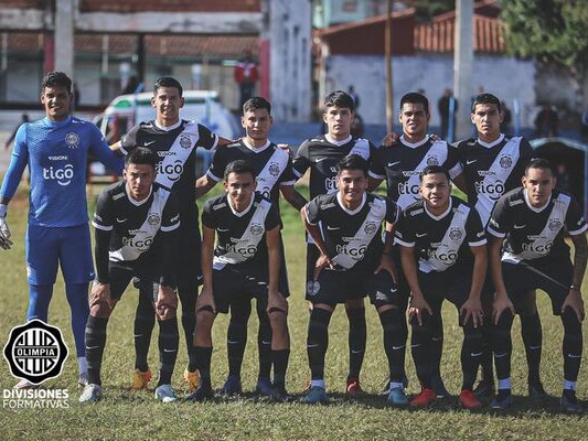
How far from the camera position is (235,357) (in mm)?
10139

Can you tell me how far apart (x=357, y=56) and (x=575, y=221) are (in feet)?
136

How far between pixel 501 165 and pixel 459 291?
1224 mm

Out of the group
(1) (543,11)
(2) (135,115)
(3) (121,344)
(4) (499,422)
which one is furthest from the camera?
(1) (543,11)

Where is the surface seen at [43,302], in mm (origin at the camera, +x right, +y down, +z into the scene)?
(-2067, 678, 10212)

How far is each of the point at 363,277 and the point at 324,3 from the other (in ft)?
223

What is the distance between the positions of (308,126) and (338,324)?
24954 mm

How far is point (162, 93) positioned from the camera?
10.2 metres

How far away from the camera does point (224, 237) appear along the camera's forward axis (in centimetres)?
997

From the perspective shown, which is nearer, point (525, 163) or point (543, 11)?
point (525, 163)

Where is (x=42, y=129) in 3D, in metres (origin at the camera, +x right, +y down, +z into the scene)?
(-2.06, -0.75, 10.15)

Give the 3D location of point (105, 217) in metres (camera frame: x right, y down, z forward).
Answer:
(-1.47, -0.02, 9.62)

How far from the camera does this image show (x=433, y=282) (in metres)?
9.97

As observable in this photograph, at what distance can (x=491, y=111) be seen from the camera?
404 inches

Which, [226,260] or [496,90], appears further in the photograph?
[496,90]

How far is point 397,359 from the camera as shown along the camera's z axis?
9807 mm

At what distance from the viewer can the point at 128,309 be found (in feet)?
49.6

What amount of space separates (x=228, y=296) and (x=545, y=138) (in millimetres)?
19520

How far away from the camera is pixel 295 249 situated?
21735mm

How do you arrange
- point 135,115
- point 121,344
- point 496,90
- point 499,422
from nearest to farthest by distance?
point 499,422 → point 121,344 → point 135,115 → point 496,90

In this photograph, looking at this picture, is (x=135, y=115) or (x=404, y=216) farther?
(x=135, y=115)

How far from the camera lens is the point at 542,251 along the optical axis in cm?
1002

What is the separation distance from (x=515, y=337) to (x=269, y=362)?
3999 mm
